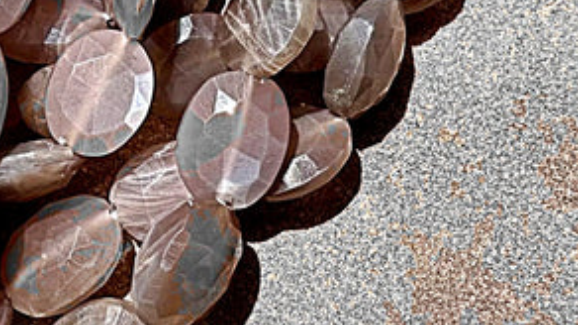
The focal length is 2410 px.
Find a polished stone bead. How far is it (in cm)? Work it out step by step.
Location: (232, 139)
Edge pixels: (214, 203), (250, 76)
Apparent span = sqrt((250 - 214)**2 + (203 - 76)**2) = 132 px
Actual span ~ 1.2 cm
Depth = focal length * actual span / apparent span = 2410 * 1.2 / 132 = 21.9 cm
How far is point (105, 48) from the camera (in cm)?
21.3
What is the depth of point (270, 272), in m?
0.217
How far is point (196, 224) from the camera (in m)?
0.209
